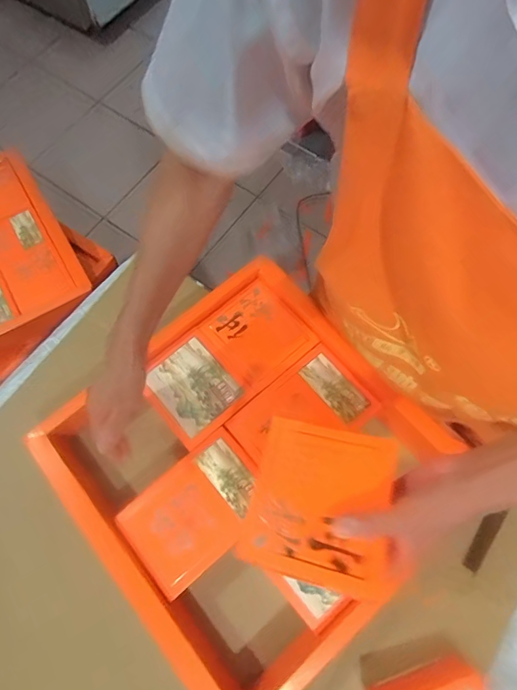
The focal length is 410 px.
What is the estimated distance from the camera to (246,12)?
199 mm

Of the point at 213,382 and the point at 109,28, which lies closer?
the point at 213,382

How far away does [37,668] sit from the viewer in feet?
1.361

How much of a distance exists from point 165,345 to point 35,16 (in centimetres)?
199.0

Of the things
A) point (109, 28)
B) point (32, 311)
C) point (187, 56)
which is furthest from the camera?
point (109, 28)

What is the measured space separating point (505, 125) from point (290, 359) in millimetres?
400

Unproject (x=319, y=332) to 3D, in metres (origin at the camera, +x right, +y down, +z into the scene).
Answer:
(0.081, -0.015, 0.558)

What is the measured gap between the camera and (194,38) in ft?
0.801

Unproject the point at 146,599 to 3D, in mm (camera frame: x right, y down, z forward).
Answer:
(-124, 283, 443)

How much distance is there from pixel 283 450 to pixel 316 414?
0.160 meters

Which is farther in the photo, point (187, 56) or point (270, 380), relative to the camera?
point (270, 380)

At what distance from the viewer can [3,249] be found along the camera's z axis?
80.0cm

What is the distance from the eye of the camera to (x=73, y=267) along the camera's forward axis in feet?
2.644

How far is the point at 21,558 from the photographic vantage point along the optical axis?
47.4cm

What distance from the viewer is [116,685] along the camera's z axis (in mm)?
412

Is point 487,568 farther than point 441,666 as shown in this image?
Yes

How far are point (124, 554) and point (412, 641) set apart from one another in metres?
0.354

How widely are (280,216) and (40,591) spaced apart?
52.74 inches

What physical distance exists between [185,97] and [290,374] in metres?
0.343

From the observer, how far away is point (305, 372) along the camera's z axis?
541 millimetres

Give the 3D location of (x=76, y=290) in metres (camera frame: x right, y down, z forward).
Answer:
(-0.348, -0.103, 0.770)

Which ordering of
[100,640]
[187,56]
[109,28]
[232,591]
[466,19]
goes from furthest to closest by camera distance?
[109,28], [232,591], [100,640], [187,56], [466,19]

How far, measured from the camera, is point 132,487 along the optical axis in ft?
1.733
